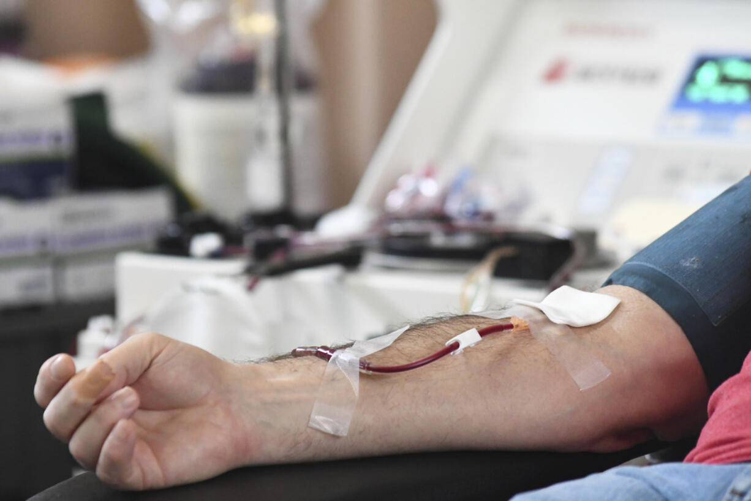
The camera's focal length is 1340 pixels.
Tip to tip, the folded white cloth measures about 6 cm.
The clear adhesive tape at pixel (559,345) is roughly 2 cm across.
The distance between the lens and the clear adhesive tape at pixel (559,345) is 75 cm.
